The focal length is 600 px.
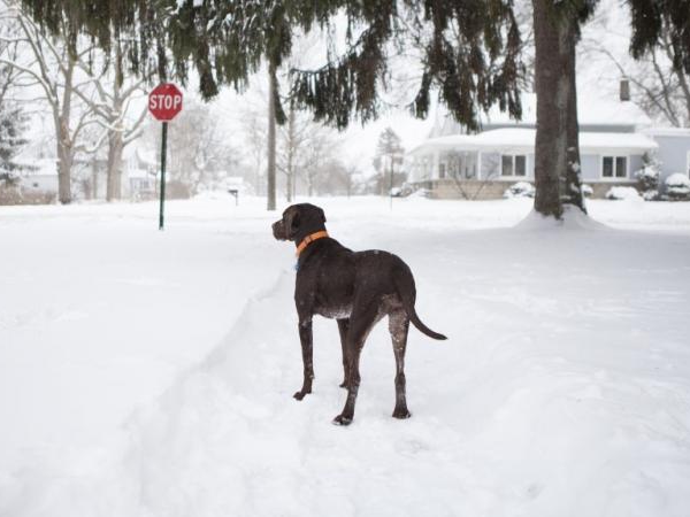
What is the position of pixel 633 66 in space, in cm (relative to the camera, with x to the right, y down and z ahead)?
(1884, -1265, 4116)

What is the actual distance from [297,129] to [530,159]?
1643 cm

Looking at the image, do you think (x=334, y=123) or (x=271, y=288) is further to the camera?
(x=334, y=123)

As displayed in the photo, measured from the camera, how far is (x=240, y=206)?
31226 millimetres

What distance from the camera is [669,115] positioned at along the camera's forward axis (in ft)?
157

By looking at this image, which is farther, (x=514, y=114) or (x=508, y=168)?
(x=508, y=168)

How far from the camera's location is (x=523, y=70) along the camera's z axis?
38.5ft

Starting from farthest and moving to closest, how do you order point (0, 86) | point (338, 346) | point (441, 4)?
point (0, 86)
point (441, 4)
point (338, 346)

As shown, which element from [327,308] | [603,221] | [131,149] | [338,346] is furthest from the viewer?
[131,149]

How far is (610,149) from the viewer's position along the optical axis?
129 ft

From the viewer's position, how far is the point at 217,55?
851 cm

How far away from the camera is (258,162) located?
58217mm

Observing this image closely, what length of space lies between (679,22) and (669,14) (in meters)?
0.26

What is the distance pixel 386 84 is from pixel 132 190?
197 feet

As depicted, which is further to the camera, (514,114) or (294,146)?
(294,146)

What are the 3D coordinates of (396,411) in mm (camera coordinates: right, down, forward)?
(302, 920, 3642)

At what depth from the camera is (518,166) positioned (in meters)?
40.5

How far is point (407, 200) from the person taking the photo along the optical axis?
35.6 metres

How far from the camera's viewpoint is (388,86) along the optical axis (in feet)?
37.2

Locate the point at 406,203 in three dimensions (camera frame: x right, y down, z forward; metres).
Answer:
(3.17, -2.84, 31.78)

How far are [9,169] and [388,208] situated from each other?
25052 millimetres

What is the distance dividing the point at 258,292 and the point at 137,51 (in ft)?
14.7

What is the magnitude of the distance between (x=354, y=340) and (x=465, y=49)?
8.85m
